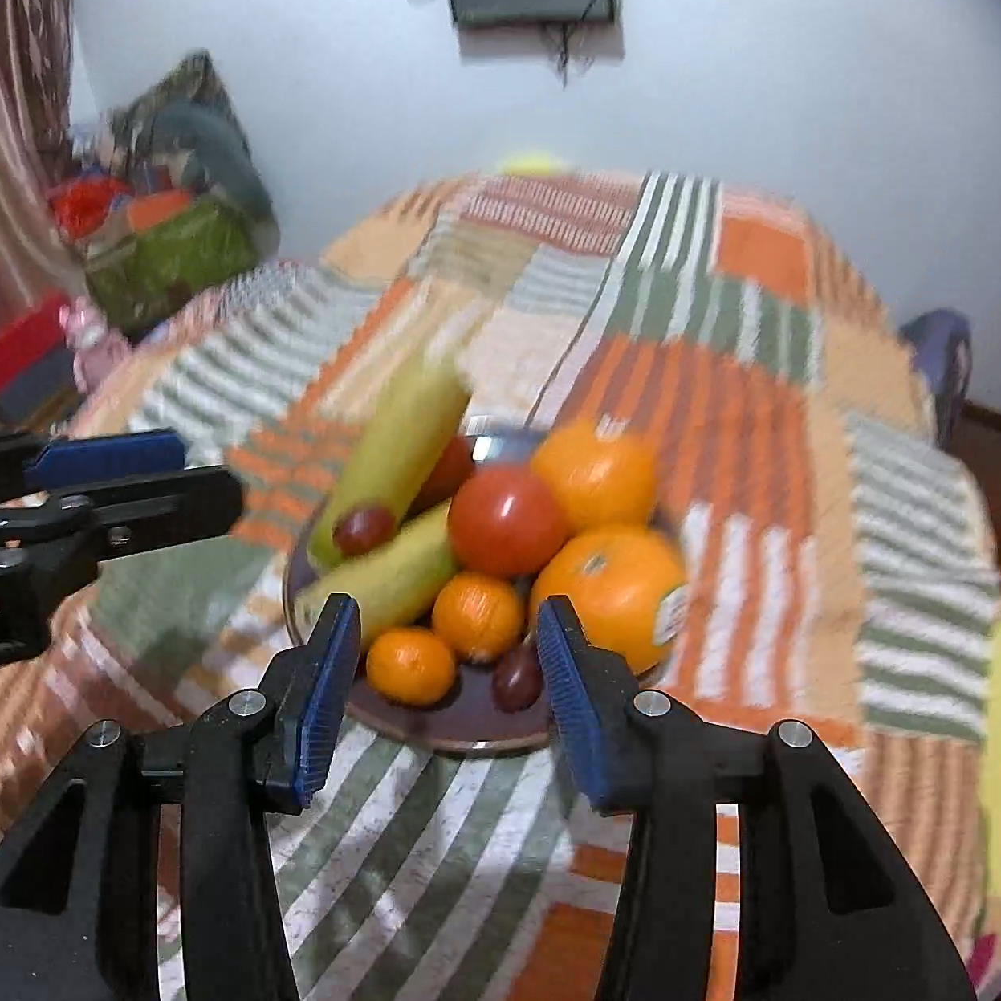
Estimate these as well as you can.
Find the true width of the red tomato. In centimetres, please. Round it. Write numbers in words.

Four centimetres.

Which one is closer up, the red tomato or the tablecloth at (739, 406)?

The red tomato.

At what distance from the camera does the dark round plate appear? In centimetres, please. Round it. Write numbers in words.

Seventeen centimetres.

